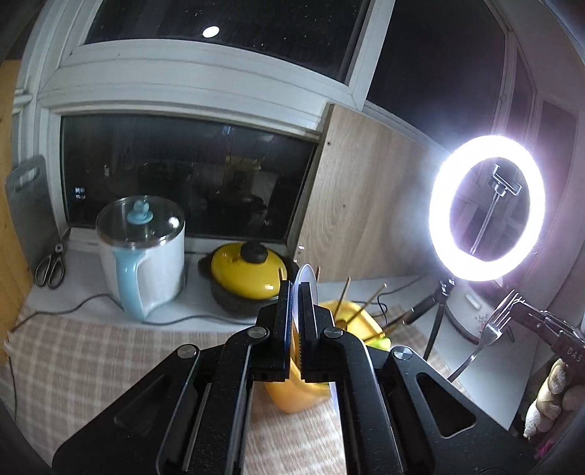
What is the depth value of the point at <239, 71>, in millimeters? 320 millimeters
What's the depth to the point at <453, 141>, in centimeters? 63.8 centimeters
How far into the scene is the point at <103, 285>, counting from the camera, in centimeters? 32.4 centimeters
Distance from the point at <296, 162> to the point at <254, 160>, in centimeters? 10.2 centimeters
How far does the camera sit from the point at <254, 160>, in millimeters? 486 millimeters
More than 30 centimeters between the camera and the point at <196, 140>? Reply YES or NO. YES
